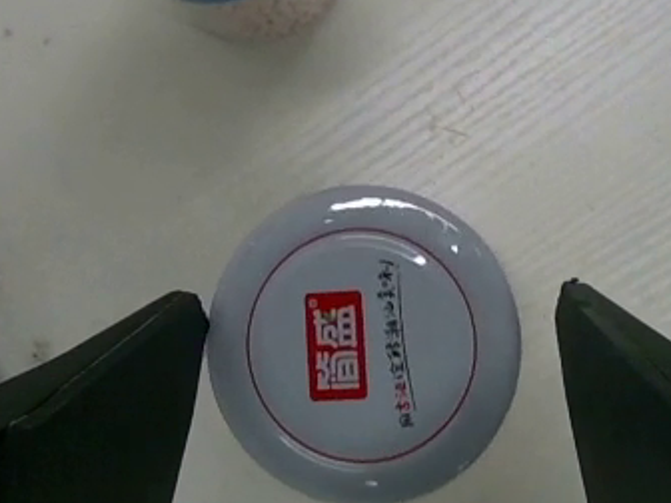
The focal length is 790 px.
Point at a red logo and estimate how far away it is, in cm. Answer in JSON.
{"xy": [332, 312], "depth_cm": 14.7}
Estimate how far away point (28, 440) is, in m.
0.08
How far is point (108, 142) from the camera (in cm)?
25.8
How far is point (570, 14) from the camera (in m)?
0.24
